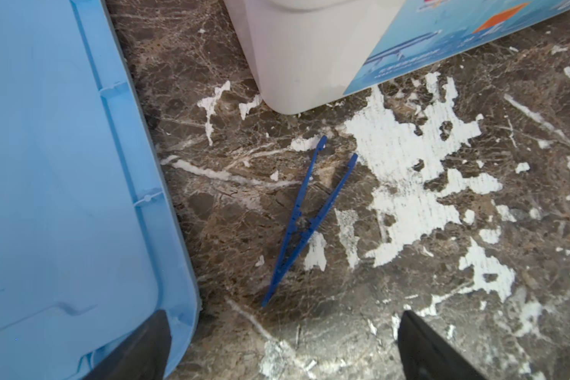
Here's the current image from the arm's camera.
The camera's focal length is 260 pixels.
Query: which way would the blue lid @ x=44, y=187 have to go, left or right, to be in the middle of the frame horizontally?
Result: right
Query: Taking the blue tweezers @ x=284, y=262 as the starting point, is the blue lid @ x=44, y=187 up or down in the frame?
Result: up
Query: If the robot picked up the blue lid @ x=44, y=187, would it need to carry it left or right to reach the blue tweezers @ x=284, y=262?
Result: right
